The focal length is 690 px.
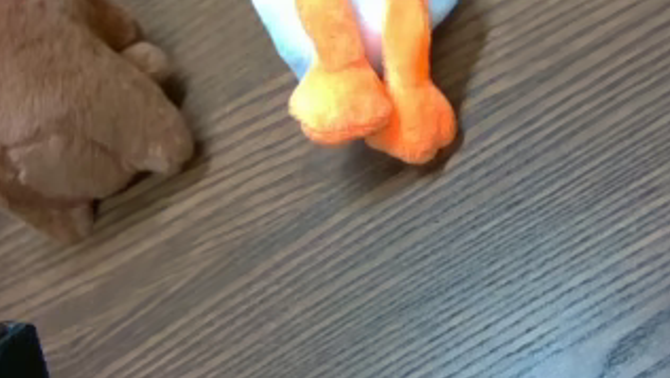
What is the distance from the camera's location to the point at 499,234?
8.77 inches

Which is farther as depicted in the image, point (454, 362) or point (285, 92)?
point (285, 92)

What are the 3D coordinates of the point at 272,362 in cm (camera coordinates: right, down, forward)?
(-2.0, 5.6, 23.5)

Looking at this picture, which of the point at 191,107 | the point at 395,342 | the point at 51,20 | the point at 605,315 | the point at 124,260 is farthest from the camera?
the point at 191,107

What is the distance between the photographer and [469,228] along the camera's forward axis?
228 millimetres

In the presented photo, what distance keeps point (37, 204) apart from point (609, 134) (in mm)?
212

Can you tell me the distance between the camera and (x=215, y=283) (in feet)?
0.850

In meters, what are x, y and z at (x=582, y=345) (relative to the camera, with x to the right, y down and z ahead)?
(0.070, 0.044, 0.198)

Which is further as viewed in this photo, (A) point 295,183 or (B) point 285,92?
(B) point 285,92

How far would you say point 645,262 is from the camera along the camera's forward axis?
0.657 ft

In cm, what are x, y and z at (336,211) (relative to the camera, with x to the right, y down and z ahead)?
(0.1, 0.8, 25.2)

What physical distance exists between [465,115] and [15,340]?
184 millimetres

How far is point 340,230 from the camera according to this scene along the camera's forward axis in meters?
0.248

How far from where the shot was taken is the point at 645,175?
0.696 feet

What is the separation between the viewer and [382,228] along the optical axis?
0.241 meters

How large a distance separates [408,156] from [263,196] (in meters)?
0.064

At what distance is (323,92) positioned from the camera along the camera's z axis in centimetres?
22.1

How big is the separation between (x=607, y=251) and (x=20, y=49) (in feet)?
0.690

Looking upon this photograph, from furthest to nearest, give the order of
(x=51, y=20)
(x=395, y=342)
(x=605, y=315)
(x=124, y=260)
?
(x=124, y=260) → (x=51, y=20) → (x=395, y=342) → (x=605, y=315)

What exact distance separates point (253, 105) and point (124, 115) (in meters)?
0.057

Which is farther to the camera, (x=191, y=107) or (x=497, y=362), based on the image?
(x=191, y=107)

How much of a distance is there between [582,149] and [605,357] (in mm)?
67

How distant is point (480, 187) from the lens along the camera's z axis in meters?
0.233
